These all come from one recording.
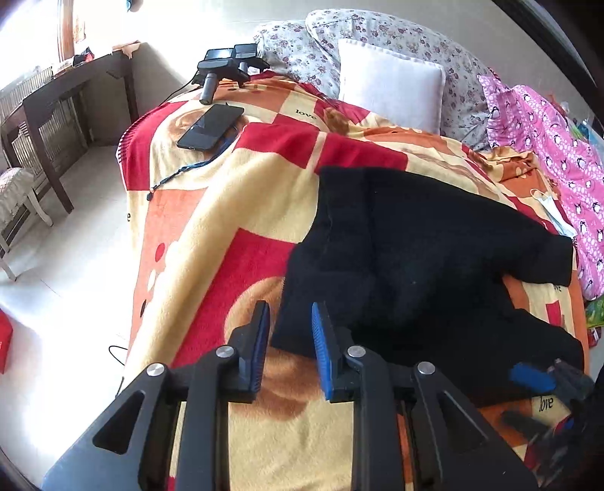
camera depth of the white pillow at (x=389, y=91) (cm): 57.2
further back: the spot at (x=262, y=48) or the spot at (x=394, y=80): spot at (x=262, y=48)
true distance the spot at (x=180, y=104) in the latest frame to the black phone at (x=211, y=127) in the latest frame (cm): 22.9
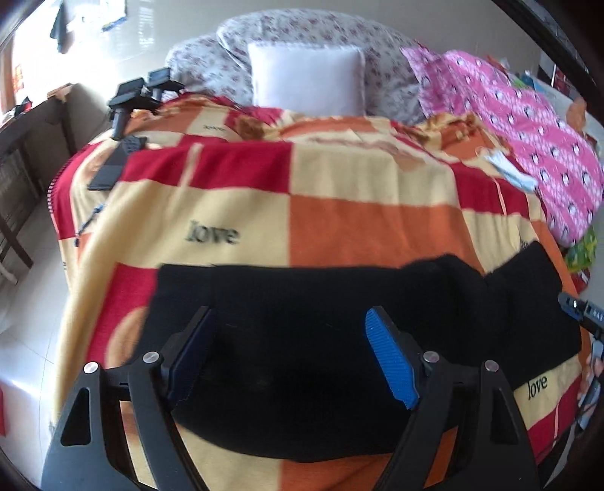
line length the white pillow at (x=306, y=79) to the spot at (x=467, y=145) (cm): 54.9
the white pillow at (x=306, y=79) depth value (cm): 58.9
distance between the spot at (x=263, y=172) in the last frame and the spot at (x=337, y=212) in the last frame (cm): 9.4
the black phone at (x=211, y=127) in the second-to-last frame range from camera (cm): 38.4
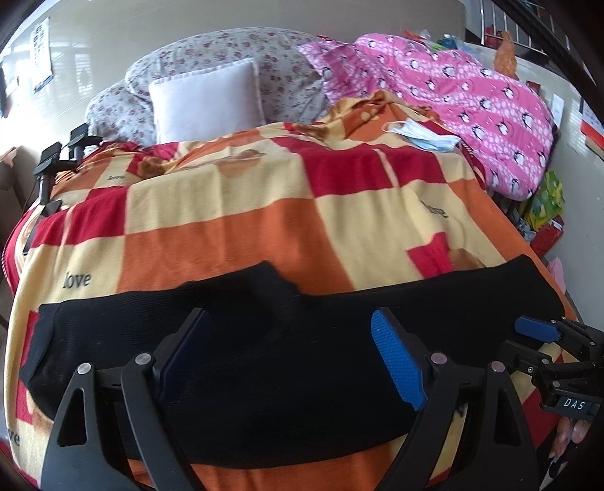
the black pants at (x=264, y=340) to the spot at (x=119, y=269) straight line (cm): 19.9
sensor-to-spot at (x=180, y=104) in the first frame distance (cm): 48.2
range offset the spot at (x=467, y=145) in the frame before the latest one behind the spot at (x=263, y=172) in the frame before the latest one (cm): 26.6
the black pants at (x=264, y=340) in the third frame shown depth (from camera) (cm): 15.0
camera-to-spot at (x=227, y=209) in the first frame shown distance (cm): 22.9
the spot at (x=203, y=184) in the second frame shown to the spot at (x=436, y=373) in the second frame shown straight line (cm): 26.4
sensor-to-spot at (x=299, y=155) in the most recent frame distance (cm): 29.3
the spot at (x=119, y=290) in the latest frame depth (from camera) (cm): 20.0
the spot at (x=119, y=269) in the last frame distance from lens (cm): 21.8
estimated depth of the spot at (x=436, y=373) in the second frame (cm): 5.9
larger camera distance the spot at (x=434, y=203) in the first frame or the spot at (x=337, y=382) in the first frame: spot at (x=434, y=203) in the first frame
